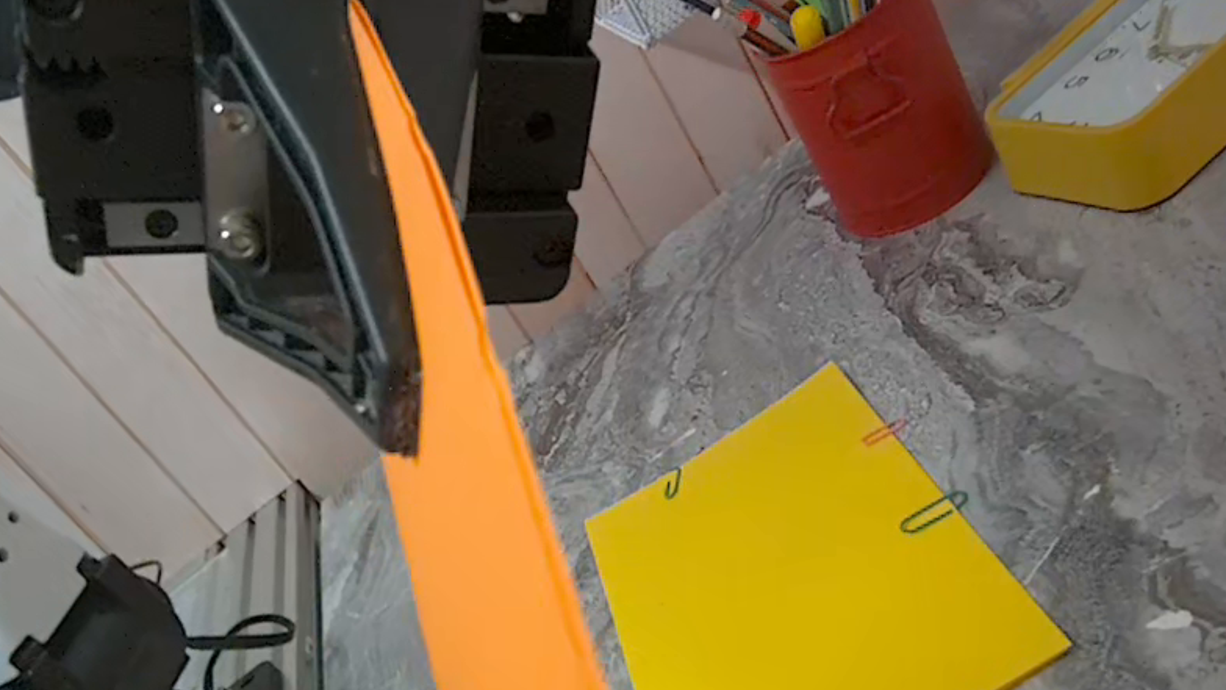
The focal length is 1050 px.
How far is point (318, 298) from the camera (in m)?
0.163
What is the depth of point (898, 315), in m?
0.538
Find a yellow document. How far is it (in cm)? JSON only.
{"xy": [829, 618], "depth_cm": 41.8}
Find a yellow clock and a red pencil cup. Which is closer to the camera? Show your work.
Yellow clock: pixel (1184, 52), depth: about 48.4 cm
Red pencil cup: pixel (871, 91), depth: about 55.3 cm
Comparison: 48.4 < 55.3
Closer: yellow clock
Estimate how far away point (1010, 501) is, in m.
0.408
